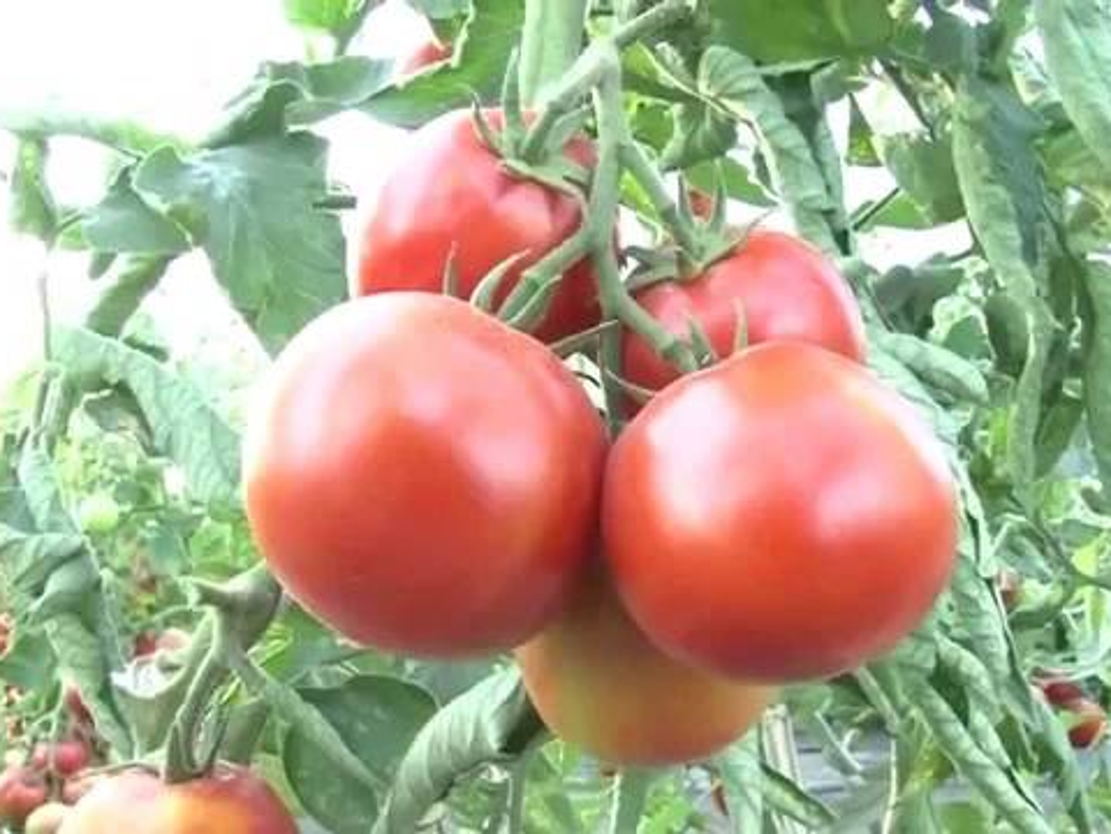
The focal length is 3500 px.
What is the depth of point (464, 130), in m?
0.757
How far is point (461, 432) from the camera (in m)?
0.691
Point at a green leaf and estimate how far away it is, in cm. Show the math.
Pixel: (258, 225)
Edges: (172, 149), (325, 309)
Size in pixels = √((325 − 172)² + (309 − 149)²) = 221 px
Physical size ≈ 5.1 cm
Distance from the camera = focal length × physical size ÷ size in pixels = 3500 × 5.1 ÷ 221 = 80.8 cm
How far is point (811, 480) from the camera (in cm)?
68.9
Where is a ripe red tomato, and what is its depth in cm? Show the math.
Pixel: (424, 478)
Edges: (304, 330), (545, 622)
Size in pixels = √((545 − 304)² + (622 − 330)²) = 379 px
Physical size ≈ 7.5 cm
Distance from the camera = focal length × physical size ÷ size in pixels = 3500 × 7.5 ÷ 379 = 69.3 cm
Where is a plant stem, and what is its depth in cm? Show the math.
Pixel: (607, 218)
Edges: (593, 47), (658, 355)
Size in pixels = √((658 − 593)² + (355 − 47)²) = 315 px
Physical size ≈ 6.5 cm
Distance from the camera = focal length × physical size ÷ size in pixels = 3500 × 6.5 ÷ 315 = 72.2 cm
